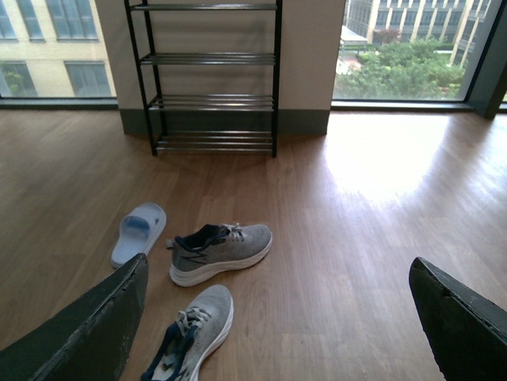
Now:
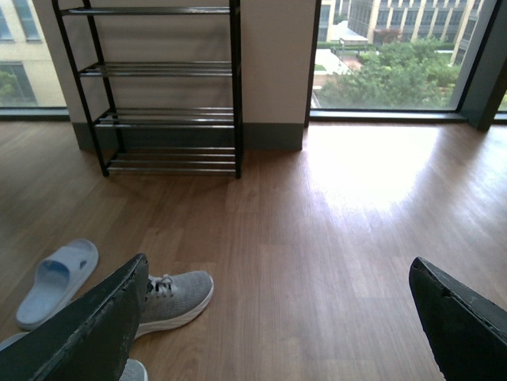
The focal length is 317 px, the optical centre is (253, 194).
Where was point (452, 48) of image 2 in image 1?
[451, 49]
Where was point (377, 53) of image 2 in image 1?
[377, 53]
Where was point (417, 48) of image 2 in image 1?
[417, 48]
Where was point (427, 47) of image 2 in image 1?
[426, 47]
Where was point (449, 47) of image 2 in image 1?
[448, 47]
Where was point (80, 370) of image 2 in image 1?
on the gripper
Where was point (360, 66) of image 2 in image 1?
[360, 66]
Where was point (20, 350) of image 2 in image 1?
on the gripper
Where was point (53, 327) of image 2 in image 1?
on the gripper
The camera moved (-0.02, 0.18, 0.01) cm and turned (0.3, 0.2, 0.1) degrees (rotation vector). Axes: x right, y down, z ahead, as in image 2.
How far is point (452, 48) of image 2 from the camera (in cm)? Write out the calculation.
Match in image 1: (451, 49)
Lens distortion: small
Corrected for the turn = (451, 49) rotated by (-0.3, -0.2, -0.1) degrees = (449, 51)
Shift in x = 449 - 452 = -3 px, too small to triangulate
Estimated depth: about 141.0 cm
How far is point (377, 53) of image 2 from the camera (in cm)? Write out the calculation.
Match in image 1: (377, 53)
Lens distortion: small
Corrected for the turn = (377, 53) rotated by (-0.3, -0.2, -0.1) degrees = (375, 55)
Shift in x = 375 - 377 = -2 px, too small to triangulate
Estimated depth: about 144.8 cm
